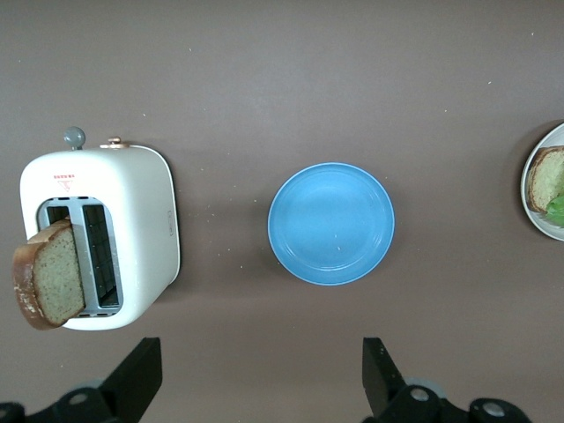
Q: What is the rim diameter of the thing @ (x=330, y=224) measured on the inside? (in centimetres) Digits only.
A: 18.5
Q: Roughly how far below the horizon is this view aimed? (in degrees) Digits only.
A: 78
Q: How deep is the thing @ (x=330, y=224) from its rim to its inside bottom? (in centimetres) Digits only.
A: 1.4
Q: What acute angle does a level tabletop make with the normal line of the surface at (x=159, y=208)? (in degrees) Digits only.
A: 0
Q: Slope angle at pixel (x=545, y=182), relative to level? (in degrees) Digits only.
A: 4
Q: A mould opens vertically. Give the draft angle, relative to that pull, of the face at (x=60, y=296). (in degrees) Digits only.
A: 0
